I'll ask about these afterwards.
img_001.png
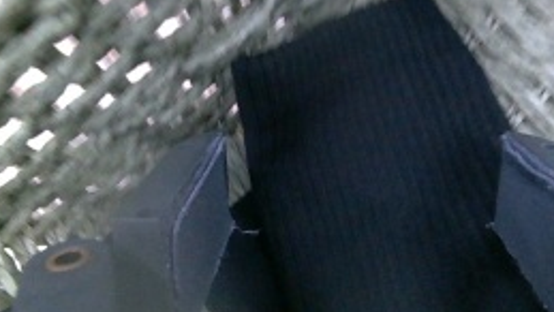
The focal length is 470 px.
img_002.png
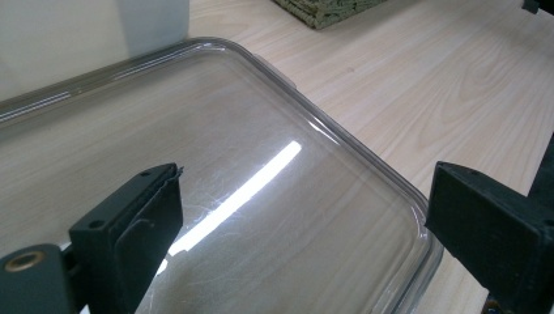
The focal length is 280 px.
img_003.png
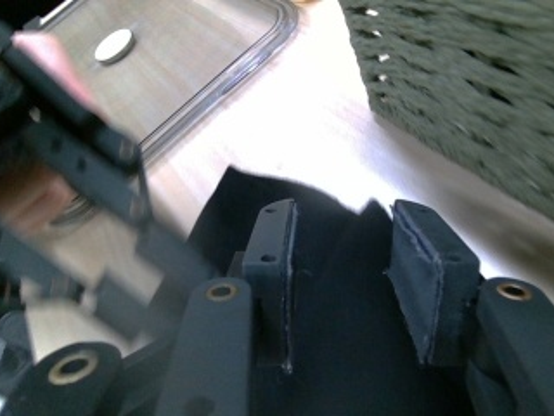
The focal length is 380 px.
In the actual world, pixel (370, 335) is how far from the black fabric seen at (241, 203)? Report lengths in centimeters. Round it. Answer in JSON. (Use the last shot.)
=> {"estimate_cm": 9}
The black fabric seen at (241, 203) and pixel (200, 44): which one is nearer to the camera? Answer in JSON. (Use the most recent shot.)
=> {"estimate": "black fabric seen at (241, 203)"}
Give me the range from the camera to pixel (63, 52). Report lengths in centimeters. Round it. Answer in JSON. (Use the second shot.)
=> {"estimate_cm": 15}
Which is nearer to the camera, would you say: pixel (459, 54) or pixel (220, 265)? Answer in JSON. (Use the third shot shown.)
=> {"estimate": "pixel (459, 54)"}
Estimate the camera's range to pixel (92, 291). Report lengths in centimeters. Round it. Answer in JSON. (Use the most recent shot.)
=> {"estimate_cm": 13}
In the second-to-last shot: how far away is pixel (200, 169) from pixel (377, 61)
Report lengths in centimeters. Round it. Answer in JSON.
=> {"estimate_cm": 18}
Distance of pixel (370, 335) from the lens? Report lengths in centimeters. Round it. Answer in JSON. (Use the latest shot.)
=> {"estimate_cm": 12}
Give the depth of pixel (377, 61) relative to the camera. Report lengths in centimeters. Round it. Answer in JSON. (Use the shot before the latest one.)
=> {"estimate_cm": 24}
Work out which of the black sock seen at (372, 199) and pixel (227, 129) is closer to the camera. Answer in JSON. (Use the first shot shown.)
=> {"estimate": "black sock seen at (372, 199)"}
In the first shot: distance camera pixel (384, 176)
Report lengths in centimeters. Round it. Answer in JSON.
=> {"estimate_cm": 12}
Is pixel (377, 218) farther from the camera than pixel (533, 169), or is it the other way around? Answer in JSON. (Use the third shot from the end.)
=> {"estimate": "pixel (377, 218)"}
